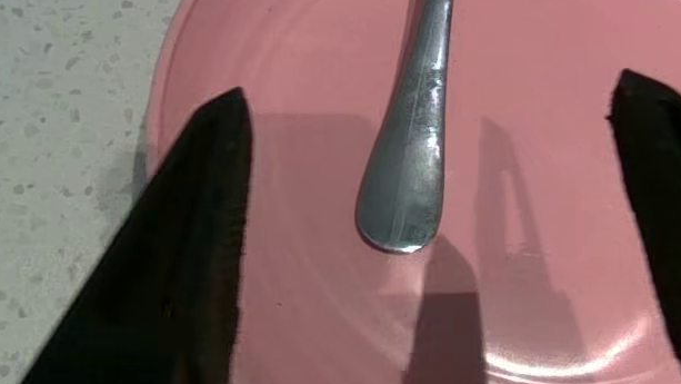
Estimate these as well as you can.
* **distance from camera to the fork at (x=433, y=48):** 19.7cm
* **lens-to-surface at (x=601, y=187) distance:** 19.1cm
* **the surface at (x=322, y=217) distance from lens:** 18.1cm
